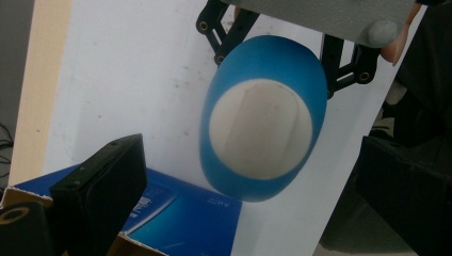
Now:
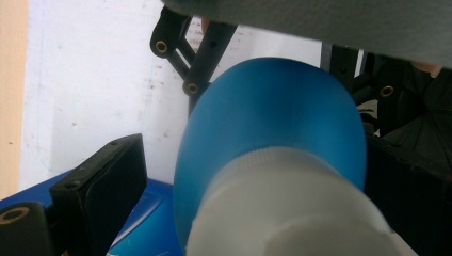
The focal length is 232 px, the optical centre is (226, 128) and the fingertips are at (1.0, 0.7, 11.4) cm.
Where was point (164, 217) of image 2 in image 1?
[179, 211]
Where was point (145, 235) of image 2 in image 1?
[162, 225]
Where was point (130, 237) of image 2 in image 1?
[148, 225]
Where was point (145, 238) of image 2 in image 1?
[162, 228]
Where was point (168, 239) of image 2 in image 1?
[184, 231]
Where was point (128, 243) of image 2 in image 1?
[147, 230]
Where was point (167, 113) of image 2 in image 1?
[189, 112]
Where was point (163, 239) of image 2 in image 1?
[179, 230]
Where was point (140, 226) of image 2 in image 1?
[157, 217]
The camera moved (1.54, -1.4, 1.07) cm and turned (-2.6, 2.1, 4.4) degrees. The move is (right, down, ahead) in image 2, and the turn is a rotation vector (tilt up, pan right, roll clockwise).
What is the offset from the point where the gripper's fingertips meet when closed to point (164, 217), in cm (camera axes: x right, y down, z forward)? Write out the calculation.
Match in image 1: (179, 211)
Lens distortion: small, but the parallax is too slight for a reliable depth
Depth: about 29.4 cm
Right of the camera = (x - centre x) * depth / focal length = (164 - 226) * 29.4 / 232 = -7.9 cm
Down from the camera = (y - centre y) * depth / focal length = (217 - 128) * 29.4 / 232 = 11.3 cm
Offset = (right, down, depth) - fingertips = (-7.9, 11.3, 29.4) - (1.0, 0.7, 11.4) = (-8.9, 10.6, 18.0) cm
Between the fingers? no
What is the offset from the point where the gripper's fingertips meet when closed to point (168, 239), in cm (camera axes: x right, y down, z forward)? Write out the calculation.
Match in image 1: (184, 231)
Lens distortion: small
With the camera's turn undone = (184, 231) rotated by (2.6, -2.1, -4.4) degrees = (184, 222)
Disparity in y = 222 - 239 = -17 px
Pixels from centre = 222 - 128 = 94 px
Depth = (focal length * move down - pixels from centre * move ahead) / disparity = (232 * (-1.4) - 94 * 1.07) / (-17) = (-324.8 - 100.58) / (-17) = -425.38 / (-17) = 25.0 cm
Right of the camera = (x - centre x) * depth / focal length = (168 - 226) * 25.0 / 232 = -6.2 cm
Down from the camera = (y - centre y) * depth / focal length = (239 - 128) * 25.0 / 232 = 12.0 cm
Offset = (right, down, depth) - fingertips = (-6.2, 12.0, 25.0) - (1.0, 0.7, 11.4) = (-7.2, 11.3, 13.6) cm
Between the fingers? no
